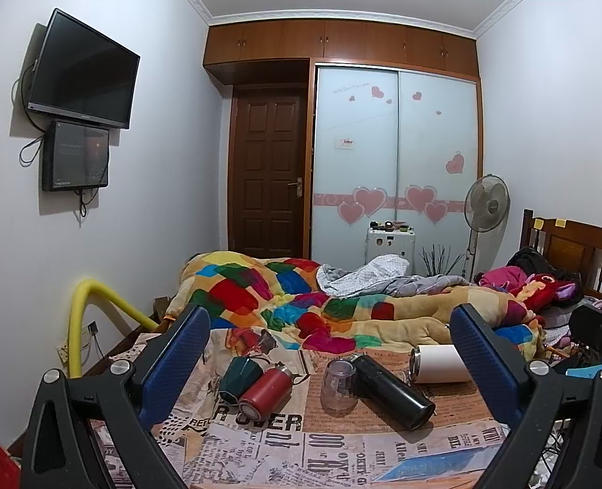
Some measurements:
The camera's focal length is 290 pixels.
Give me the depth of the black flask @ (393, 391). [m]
0.441

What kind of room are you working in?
A bedroom

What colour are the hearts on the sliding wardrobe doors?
Pink

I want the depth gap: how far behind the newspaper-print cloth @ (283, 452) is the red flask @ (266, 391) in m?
0.088

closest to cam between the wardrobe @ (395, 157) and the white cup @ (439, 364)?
white cup

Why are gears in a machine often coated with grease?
Grease reduces friction and wear between the teeth as they turn.

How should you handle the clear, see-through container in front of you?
Grip it gently around its sides, as it could crack or slip if squeezed too hard.

